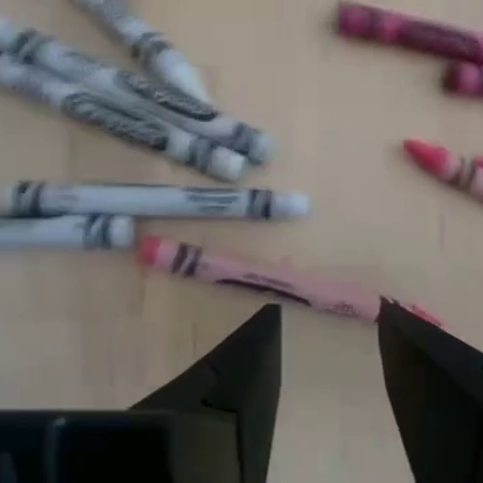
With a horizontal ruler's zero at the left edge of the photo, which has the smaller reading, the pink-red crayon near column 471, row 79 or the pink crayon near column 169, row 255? The pink crayon.
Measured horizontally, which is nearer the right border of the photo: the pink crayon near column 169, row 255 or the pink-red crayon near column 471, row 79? The pink-red crayon.
